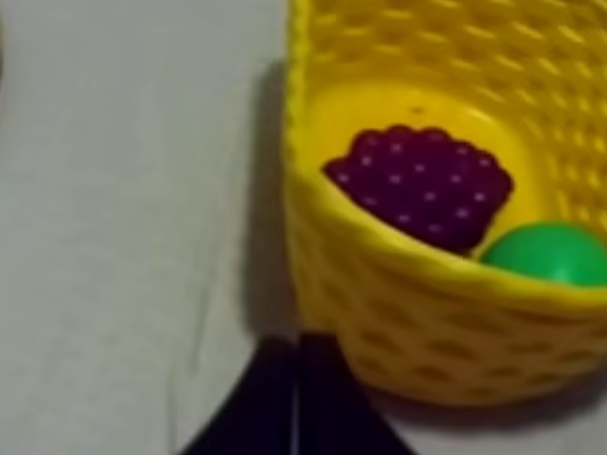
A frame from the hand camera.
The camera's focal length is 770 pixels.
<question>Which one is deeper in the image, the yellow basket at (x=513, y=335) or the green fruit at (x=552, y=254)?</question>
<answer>the green fruit</answer>
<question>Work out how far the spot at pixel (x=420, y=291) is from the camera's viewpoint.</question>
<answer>roughly 222 mm</answer>
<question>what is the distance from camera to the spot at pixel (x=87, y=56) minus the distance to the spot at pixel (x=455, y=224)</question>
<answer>roughly 73 mm</answer>
